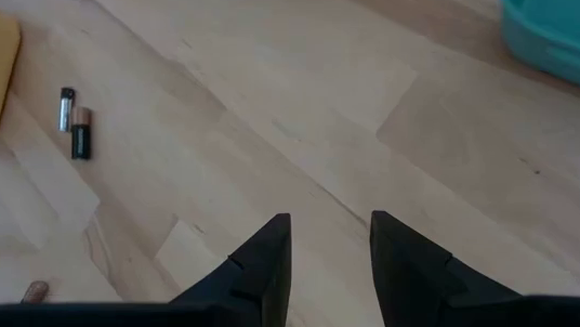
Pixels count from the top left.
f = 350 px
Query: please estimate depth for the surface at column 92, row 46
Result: 13.1 in.
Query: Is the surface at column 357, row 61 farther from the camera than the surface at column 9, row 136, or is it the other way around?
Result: The surface at column 9, row 136.
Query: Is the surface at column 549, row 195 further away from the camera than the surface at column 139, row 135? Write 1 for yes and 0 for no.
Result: 0
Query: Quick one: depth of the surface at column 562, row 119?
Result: 7.2 in.
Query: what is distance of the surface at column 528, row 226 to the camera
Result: 7.3 in.
